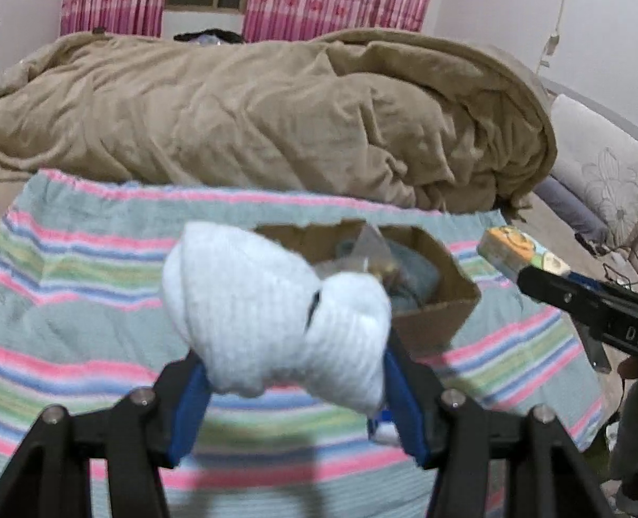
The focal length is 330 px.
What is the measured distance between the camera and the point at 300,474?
0.191 metres

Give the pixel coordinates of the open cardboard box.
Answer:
(446, 297)

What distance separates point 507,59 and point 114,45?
0.832 metres

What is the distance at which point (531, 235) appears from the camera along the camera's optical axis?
750 millimetres

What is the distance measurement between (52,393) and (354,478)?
0.251 meters

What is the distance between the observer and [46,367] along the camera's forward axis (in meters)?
0.191

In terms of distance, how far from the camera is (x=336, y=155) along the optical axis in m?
0.458

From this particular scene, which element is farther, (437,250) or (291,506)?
(437,250)

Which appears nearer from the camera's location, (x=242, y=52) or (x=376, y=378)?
(x=376, y=378)

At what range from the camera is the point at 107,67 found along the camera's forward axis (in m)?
0.439

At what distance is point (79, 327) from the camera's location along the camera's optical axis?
0.220 meters

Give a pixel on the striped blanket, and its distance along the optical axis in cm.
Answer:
(60, 335), 21.4 cm

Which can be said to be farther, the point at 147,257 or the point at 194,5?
the point at 194,5

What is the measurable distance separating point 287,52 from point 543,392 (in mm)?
744

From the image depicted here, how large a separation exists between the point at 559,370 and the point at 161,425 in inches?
18.77

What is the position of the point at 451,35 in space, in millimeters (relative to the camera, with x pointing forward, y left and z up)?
(2167, -1210, 1950)

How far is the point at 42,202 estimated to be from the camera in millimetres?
282

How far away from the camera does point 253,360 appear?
0.093 meters

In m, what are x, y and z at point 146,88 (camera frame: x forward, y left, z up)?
(0.437, 0.289, 0.291)
